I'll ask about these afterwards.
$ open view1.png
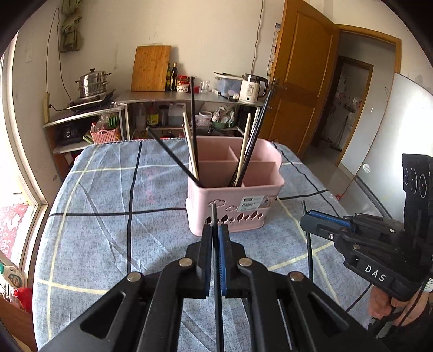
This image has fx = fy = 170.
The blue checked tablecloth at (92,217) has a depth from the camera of 265 mm.
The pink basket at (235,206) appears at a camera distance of 259 mm.
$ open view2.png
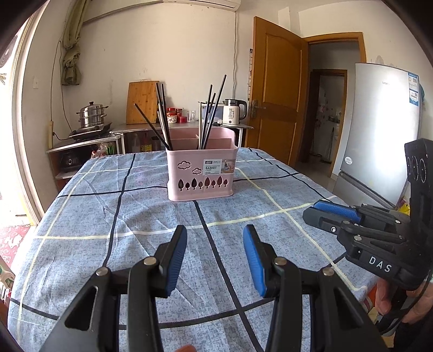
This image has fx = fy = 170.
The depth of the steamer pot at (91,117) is 1010 mm.
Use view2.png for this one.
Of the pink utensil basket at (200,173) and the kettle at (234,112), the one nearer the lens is the pink utensil basket.
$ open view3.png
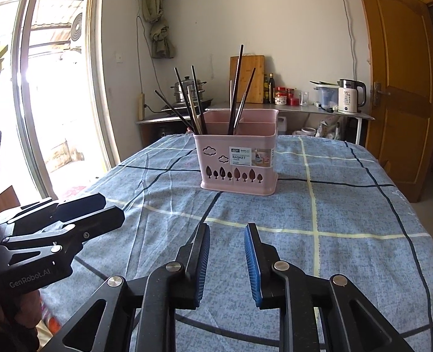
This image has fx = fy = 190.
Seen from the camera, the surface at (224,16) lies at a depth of 1341 mm.
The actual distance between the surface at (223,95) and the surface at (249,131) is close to 1517 mm.
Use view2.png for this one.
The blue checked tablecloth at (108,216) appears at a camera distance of 272 mm.
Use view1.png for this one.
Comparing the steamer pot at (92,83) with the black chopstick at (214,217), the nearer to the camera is the black chopstick.
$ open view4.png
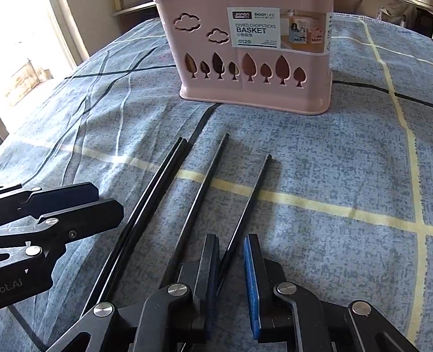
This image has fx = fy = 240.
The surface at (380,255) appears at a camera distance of 103 mm.
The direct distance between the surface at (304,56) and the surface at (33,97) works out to 3791 mm.
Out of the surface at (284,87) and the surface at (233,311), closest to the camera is the surface at (233,311).
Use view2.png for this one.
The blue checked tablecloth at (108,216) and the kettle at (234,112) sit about 1301 mm from each other.
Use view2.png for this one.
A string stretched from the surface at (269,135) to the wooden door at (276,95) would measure 453 mm.
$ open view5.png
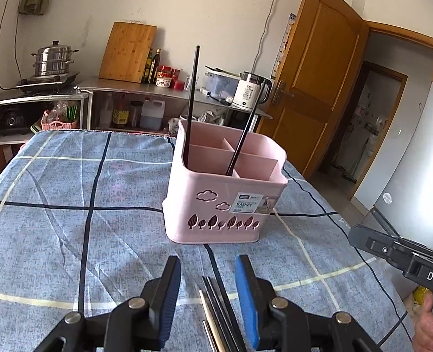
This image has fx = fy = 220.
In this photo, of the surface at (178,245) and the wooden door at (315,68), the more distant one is the wooden door at (315,68).
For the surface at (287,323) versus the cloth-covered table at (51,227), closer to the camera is the surface at (287,323).
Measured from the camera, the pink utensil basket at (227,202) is 271 mm away.
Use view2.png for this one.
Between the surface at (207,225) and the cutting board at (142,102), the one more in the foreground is the surface at (207,225).
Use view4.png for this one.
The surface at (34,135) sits 269 mm from the camera.
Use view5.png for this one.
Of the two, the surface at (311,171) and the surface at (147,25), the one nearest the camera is the surface at (147,25).
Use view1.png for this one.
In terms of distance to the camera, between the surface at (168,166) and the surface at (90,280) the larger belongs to the surface at (168,166).
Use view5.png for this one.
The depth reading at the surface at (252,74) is 1232 mm.
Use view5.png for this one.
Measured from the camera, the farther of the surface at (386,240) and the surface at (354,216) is the surface at (354,216).
